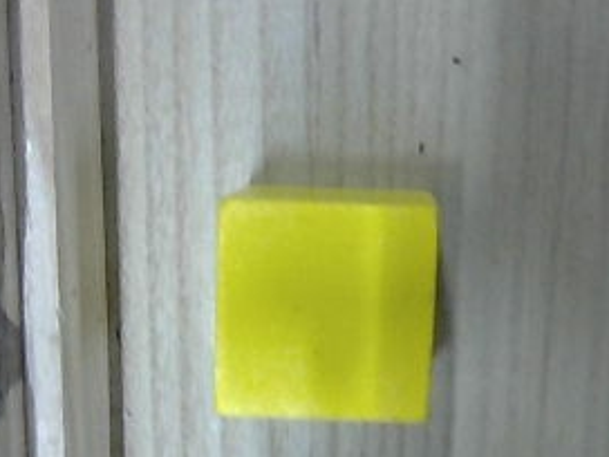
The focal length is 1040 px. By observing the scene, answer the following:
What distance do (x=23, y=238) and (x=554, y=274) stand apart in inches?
5.34

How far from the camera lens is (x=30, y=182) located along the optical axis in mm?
243

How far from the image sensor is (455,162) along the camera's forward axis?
276 millimetres

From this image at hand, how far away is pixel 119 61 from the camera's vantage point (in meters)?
0.278

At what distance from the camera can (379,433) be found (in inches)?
11.25

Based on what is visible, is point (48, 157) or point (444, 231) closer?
point (48, 157)

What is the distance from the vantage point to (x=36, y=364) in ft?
0.804

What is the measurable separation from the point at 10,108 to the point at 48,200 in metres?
0.022

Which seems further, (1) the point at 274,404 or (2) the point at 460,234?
(2) the point at 460,234

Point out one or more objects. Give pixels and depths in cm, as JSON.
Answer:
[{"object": "block", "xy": [328, 305], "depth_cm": 23.1}]

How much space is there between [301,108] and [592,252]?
87mm

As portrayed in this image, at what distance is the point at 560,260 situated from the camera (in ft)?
0.909

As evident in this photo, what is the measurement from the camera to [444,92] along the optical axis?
27.4 centimetres

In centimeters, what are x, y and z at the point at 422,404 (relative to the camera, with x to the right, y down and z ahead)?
(2.7, 4.0, 23.3)

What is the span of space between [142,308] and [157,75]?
62 millimetres

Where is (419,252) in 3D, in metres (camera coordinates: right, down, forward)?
(0.026, 0.005, 0.229)

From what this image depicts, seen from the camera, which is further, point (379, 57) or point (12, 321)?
point (379, 57)

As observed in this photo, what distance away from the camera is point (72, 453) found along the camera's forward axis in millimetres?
257
